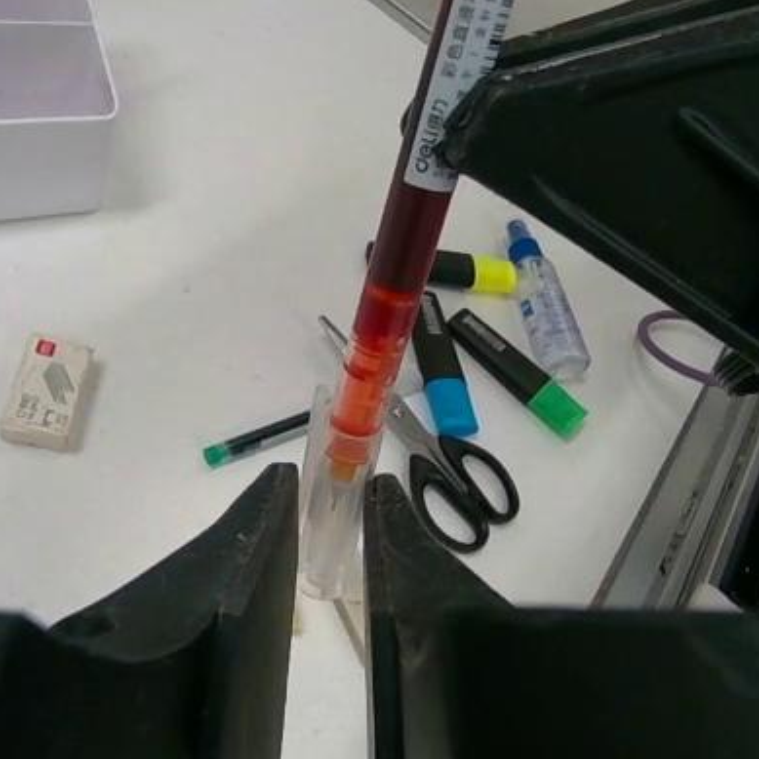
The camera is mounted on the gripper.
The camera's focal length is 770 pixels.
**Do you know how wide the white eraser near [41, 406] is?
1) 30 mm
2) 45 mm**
1) 30 mm

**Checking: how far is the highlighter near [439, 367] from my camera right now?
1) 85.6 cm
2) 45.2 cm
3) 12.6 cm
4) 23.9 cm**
2) 45.2 cm

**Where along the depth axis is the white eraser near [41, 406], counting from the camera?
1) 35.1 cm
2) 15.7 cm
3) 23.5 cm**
1) 35.1 cm

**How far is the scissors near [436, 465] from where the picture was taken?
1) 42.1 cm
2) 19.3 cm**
1) 42.1 cm

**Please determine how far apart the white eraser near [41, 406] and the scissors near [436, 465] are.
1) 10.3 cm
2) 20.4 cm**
2) 20.4 cm

